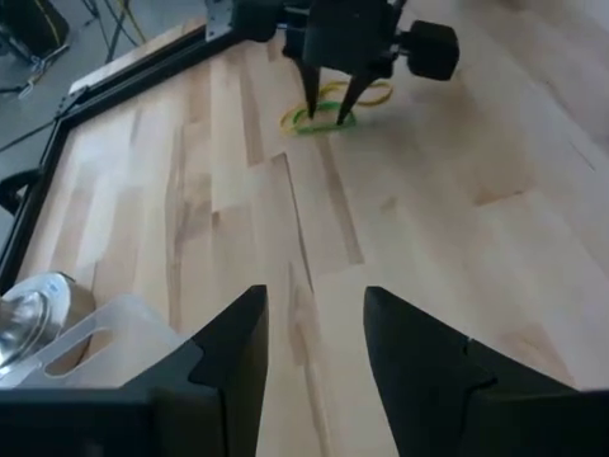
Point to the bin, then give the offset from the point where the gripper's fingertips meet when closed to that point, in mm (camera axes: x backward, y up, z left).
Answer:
(118, 333), offset (-253, -75, 173)

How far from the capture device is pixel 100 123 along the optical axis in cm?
62.9

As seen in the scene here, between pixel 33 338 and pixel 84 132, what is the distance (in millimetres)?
396

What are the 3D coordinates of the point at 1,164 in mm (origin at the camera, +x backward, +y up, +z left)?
(-2813, 463, 2182)

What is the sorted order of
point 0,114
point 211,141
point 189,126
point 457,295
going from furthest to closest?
point 0,114, point 189,126, point 211,141, point 457,295

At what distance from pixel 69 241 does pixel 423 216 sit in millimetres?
405

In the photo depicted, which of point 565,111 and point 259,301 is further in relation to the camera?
point 565,111

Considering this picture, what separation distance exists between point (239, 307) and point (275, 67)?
0.483 metres

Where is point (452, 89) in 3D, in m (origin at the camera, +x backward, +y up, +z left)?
(-0.382, 0.126, -0.134)

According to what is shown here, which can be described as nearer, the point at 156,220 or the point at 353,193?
the point at 353,193

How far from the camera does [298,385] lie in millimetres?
275

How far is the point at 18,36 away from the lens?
348.8cm

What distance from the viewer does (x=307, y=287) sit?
12.49 inches

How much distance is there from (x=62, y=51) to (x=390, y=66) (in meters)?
4.378

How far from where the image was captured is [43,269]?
1.517ft

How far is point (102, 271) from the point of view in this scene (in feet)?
1.382

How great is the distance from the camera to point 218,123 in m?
0.497

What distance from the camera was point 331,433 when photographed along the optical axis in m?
0.250
